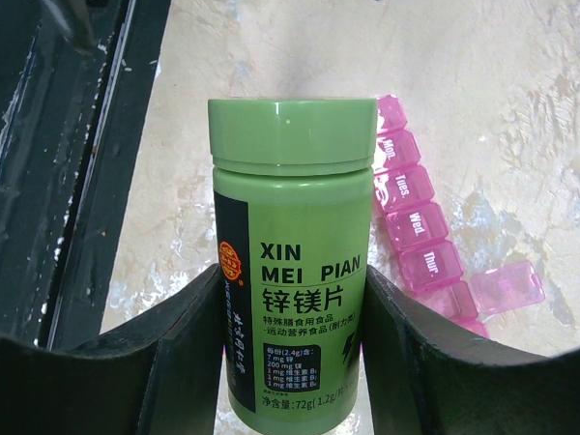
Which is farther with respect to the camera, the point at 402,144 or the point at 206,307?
the point at 402,144

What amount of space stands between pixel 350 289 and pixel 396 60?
261 mm

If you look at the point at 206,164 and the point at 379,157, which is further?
the point at 206,164

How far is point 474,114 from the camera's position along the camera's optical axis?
0.30 meters

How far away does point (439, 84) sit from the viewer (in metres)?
0.31

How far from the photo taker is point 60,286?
0.28 meters

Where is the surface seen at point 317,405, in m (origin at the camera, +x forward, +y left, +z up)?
(0.120, -0.009, -0.060)

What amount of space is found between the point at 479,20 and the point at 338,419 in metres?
0.34

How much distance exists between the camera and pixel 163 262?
0.923ft

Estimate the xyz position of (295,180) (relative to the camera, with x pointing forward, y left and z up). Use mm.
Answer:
(96, -1, 9)

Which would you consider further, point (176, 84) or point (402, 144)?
point (176, 84)

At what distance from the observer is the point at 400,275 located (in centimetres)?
27.4

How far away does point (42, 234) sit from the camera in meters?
0.28

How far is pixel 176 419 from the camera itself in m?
0.08

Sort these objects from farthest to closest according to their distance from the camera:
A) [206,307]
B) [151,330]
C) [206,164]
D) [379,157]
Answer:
[206,164] > [379,157] > [206,307] > [151,330]

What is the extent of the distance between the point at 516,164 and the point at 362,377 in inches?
7.89

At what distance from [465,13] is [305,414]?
34.5cm

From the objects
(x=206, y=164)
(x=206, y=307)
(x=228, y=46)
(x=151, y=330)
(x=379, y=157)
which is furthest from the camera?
(x=228, y=46)

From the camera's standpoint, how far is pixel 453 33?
31.9 centimetres

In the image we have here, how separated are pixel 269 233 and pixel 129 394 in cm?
5.2

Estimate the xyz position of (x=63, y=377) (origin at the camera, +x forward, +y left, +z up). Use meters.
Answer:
(0.047, 0.028, -0.020)

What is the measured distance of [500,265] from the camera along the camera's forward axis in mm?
274

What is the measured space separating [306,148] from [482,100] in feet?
0.89
